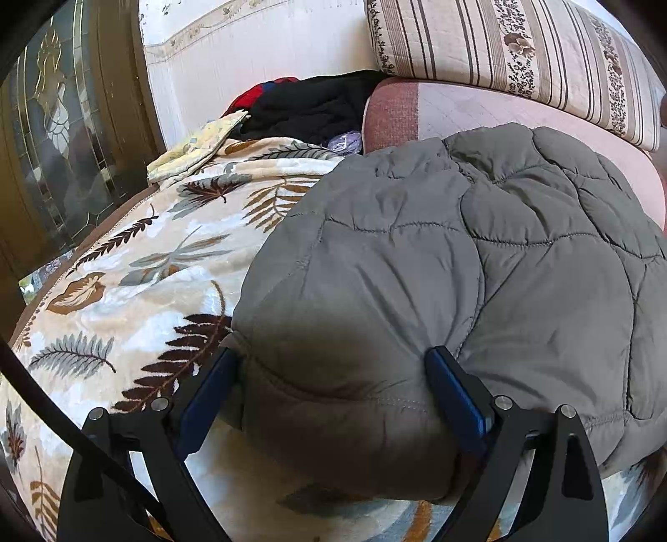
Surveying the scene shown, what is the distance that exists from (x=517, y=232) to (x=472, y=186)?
0.181 ft

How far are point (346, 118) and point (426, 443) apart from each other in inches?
21.38

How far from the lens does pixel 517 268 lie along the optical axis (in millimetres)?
109

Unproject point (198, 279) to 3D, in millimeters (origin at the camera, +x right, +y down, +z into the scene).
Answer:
(-130, 0, 228)

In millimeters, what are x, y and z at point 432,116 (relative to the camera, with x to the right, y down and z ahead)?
(163, -264, 333)

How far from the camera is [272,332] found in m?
0.115

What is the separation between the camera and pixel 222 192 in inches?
15.35

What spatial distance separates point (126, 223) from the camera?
1.281 feet

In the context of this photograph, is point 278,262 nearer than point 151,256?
Yes

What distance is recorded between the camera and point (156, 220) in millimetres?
377

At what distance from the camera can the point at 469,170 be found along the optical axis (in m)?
0.182

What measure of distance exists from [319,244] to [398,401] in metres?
0.093

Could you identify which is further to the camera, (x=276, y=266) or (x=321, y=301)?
(x=276, y=266)

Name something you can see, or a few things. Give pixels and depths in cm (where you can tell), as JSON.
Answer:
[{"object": "pale yellow cloth", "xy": [196, 146], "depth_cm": 51.9}, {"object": "leaf-patterned blanket", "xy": [125, 267], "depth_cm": 28.6}, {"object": "grey quilted jacket", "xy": [480, 259], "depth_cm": 12.2}, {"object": "dark glazed door", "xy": [58, 138]}, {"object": "striped bolster", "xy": [521, 50]}]

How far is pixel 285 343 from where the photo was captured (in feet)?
0.364

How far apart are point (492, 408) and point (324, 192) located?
17.9 centimetres

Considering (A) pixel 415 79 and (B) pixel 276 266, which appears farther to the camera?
(A) pixel 415 79

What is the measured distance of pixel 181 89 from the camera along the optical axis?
2.199ft
